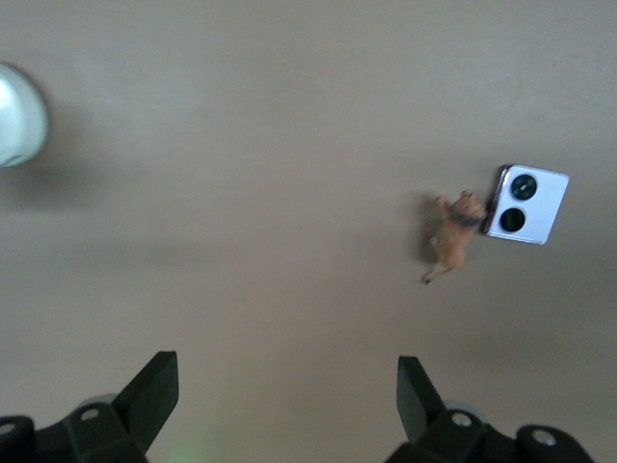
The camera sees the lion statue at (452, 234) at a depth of 406 millimetres.
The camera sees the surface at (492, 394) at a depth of 524 millimetres.
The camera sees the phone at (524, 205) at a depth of 433 millimetres.
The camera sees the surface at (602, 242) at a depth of 463 millimetres.
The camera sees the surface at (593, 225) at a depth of 457 millimetres.
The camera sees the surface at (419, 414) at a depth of 118 millimetres.
